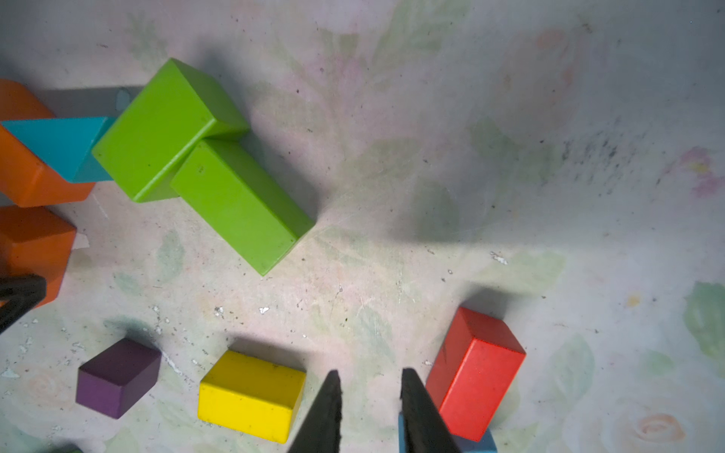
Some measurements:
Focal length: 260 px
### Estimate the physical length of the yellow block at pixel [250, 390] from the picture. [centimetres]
6.0 cm.

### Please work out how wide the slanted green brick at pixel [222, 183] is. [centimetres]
3.8 cm.

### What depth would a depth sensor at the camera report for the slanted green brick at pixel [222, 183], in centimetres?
12.0 cm.

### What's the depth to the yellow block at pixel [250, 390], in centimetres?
15.7 cm.

